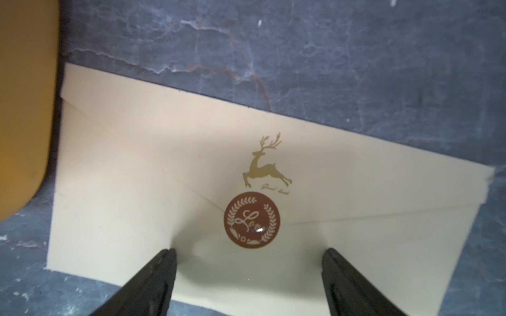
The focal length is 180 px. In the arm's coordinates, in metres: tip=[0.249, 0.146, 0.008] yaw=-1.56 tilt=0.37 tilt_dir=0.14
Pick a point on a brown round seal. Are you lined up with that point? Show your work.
Brown round seal: pixel (251, 220)
Where the gripper would land: (249, 254)
Offset right in the picture ~ 0.001 m
Offset up in the picture ~ 0.018 m
Picture right, in the arm's axes = (cos(yaw), sin(yaw)) = (cos(-1.56), sin(-1.56)) = (0.011, -1.000)
Picture up, in the arm's axes = (-sin(yaw), cos(yaw)) = (1.000, 0.011)
Move = offset right * picture right + offset up * picture up = 0.001 * (0.011, -1.000) + 0.018 * (1.000, 0.011) = (0.018, -0.001) m
Target = tip + move = (0.249, 0.146) + (0.018, -0.001) = (0.267, 0.145) m
Distance to move = sqrt(0.018**2 + (-0.001)**2) = 0.018 m
Lined up (within 0.02 m)? 0.018 < 0.02, so yes
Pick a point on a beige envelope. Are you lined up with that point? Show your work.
Beige envelope: pixel (136, 178)
Where the gripper would land: (249, 254)
Offset right in the picture ~ -0.062 m
Offset up in the picture ~ 0.040 m
Picture right, in the arm's axes = (cos(yaw), sin(yaw)) = (cos(-1.56), sin(-1.56)) = (0.011, -1.000)
Picture up, in the arm's axes = (-sin(yaw), cos(yaw)) = (1.000, 0.011)
Move = offset right * picture right + offset up * picture up = -0.062 * (0.011, -1.000) + 0.040 * (1.000, 0.011) = (0.039, 0.062) m
Target = tip + move = (0.249, 0.146) + (0.039, 0.062) = (0.288, 0.208) m
Distance to move = sqrt(0.039**2 + 0.062**2) = 0.073 m
Lined up (within 0.02 m)? 0.073 >= 0.02, so no
